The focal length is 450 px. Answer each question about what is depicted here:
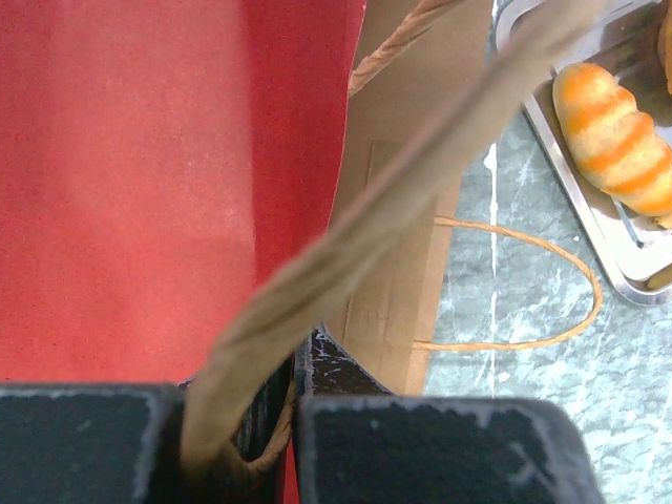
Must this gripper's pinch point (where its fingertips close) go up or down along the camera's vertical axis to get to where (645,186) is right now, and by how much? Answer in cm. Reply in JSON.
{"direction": "up", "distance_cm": 6.6}

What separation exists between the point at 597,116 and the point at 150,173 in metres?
0.305

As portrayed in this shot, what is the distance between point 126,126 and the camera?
8.55 inches

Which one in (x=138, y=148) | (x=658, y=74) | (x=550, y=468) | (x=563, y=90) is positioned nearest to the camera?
(x=550, y=468)

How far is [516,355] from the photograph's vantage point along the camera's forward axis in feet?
1.134

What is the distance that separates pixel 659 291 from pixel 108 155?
1.336 ft

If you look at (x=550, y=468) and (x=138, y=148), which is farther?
(x=138, y=148)

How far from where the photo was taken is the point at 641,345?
36.6 centimetres

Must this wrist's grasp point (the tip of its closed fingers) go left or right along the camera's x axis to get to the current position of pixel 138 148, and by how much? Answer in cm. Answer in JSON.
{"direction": "left", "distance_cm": 8.5}

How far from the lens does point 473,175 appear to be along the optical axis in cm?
34.6

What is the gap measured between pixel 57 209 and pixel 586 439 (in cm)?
39.3

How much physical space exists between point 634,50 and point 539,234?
17.2 cm

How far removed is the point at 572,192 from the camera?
0.354 m

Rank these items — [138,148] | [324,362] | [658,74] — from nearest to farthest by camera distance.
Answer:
1. [324,362]
2. [138,148]
3. [658,74]

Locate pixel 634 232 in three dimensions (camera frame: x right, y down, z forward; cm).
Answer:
(23.7, -1.5, 36.8)

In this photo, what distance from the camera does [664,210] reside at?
0.349 metres

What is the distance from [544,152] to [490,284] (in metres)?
0.111

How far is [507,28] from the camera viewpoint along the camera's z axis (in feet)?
1.144

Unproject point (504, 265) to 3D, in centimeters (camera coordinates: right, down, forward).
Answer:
(12.7, 1.0, 34.7)

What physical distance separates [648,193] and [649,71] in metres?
0.112

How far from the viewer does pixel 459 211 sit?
0.342m

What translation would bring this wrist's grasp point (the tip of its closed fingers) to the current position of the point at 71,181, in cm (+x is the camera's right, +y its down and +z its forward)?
(-11.6, -5.3, 6.6)

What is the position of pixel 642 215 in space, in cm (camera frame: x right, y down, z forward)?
(24.4, -2.9, 37.0)

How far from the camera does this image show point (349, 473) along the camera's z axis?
0.031m

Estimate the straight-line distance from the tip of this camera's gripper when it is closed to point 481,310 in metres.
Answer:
0.229

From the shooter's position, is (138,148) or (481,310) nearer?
(138,148)

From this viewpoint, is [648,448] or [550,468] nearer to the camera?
[550,468]
